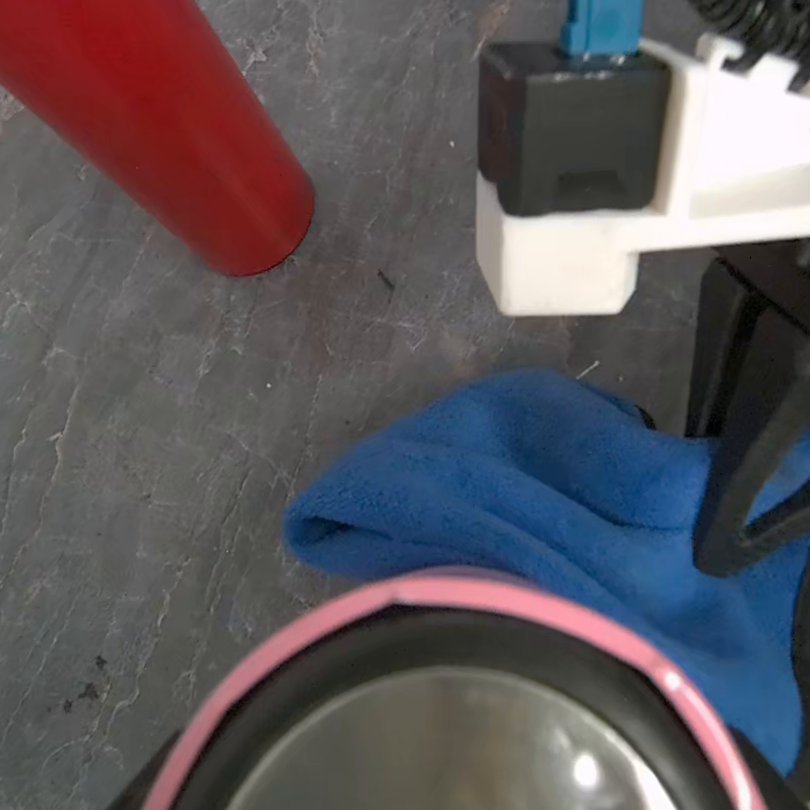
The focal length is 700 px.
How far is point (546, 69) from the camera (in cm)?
12.5
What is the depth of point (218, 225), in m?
0.295
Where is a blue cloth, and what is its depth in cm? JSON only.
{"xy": [539, 478], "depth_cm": 21.7}
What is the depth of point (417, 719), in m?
0.069
